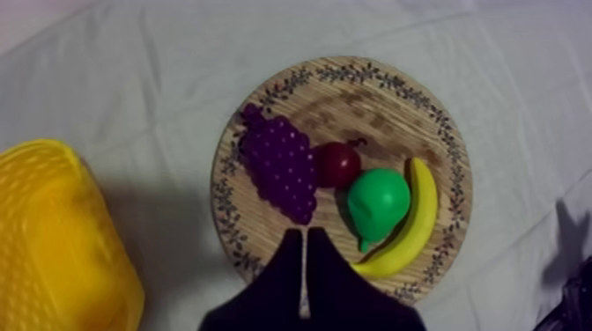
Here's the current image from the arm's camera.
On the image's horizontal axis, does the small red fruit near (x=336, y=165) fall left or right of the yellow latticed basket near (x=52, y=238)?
right

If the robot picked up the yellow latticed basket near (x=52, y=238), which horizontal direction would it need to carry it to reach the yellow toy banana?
right

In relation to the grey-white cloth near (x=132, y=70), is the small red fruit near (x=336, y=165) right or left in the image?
right

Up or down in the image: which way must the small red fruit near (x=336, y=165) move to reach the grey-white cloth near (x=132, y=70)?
up

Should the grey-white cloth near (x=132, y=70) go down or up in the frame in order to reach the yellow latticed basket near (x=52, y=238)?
down

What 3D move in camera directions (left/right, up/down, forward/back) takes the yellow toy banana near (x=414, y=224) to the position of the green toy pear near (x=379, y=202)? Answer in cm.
left by 5.0, up by 2.9, back by 2.9

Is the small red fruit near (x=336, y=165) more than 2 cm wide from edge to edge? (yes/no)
Yes.

